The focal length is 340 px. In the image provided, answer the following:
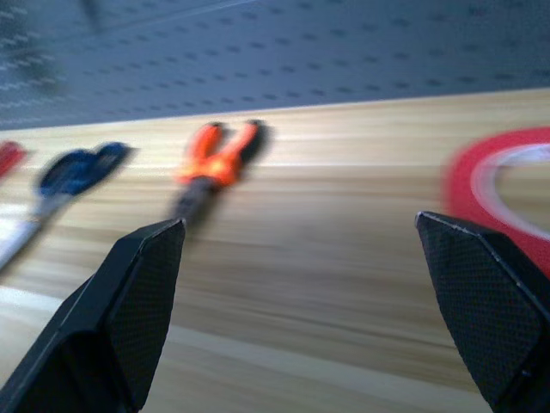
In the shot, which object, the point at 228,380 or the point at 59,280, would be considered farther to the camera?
the point at 59,280

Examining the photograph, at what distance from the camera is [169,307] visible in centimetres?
8.7

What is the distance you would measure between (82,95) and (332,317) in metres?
0.437

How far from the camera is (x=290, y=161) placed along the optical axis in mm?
270

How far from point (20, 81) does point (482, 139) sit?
1.818 ft

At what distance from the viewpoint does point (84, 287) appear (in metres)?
0.066

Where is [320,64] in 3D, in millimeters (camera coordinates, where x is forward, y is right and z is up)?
(306, 46, 128)

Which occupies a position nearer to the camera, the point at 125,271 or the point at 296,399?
the point at 125,271

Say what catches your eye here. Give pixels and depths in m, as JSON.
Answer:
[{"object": "pliers", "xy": [211, 168], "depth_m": 0.269}, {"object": "tape", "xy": [507, 186], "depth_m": 0.194}]

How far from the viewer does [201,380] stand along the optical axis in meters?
0.151

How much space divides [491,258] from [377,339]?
3.58 inches

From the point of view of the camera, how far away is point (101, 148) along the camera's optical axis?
1.165 feet

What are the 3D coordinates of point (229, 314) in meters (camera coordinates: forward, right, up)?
(0.176, -0.022, -0.057)

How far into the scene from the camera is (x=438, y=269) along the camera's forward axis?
8.9cm

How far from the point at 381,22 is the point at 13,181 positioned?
15.97 inches

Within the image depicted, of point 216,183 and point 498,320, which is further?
point 216,183

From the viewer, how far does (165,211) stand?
257 mm

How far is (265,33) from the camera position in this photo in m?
0.304
